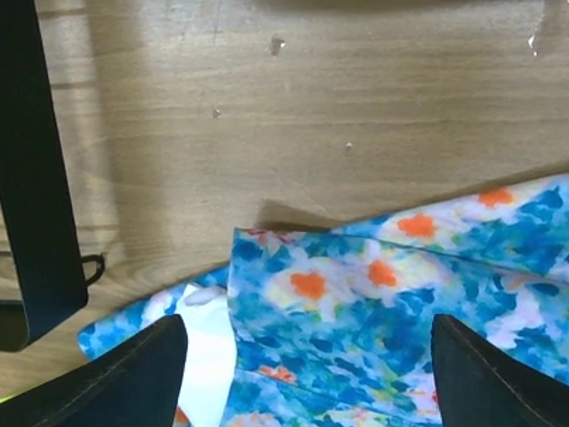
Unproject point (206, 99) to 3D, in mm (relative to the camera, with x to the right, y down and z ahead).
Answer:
(-39, -58, 294)

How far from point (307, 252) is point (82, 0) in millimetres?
173

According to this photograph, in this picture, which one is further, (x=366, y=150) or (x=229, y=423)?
(x=229, y=423)

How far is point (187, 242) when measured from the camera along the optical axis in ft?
1.054

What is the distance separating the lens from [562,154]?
0.248 m

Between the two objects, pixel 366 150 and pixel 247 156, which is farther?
pixel 247 156

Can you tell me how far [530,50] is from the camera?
0.241 m

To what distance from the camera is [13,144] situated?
0.888 feet

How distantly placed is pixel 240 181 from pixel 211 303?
0.066m

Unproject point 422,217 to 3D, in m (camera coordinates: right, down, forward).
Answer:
(0.067, 0.002, 0.266)

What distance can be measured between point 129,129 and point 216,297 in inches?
4.10

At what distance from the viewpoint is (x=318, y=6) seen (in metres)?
0.265

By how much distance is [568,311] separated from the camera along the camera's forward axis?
0.815ft

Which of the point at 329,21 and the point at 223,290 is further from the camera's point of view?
the point at 223,290

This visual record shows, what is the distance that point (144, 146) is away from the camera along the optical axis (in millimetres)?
313

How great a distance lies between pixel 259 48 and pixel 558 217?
0.533 feet

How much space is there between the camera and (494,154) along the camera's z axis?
257 millimetres
